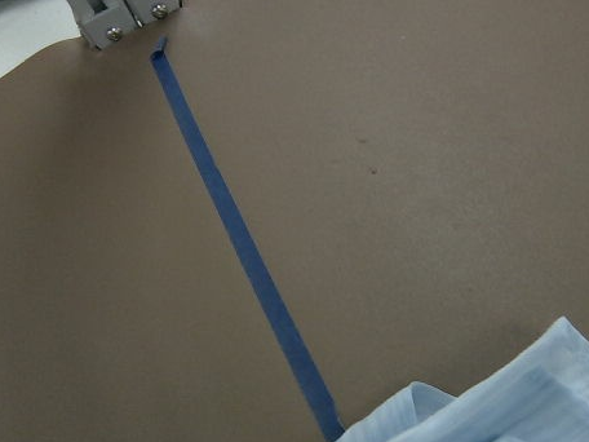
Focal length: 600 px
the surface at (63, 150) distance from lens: 14.4 inches
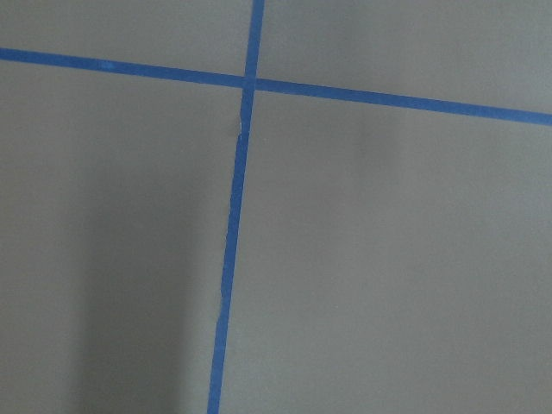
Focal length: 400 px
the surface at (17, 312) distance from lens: 13.0 inches
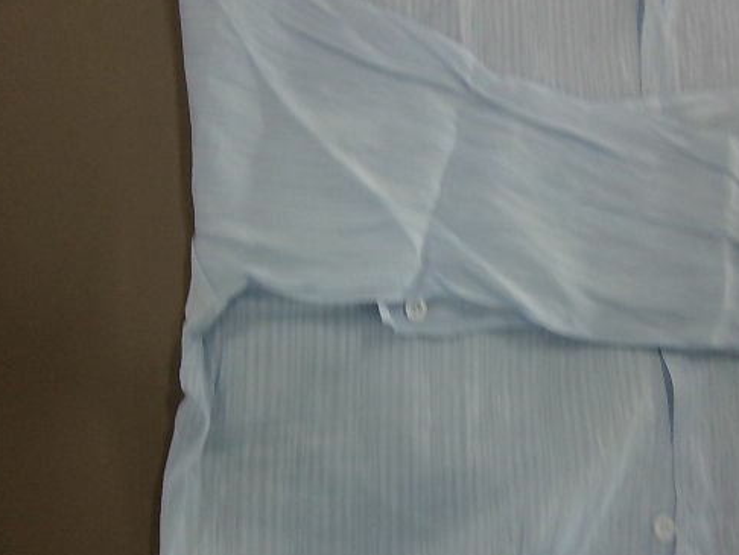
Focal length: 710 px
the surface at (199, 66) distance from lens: 14.9 inches
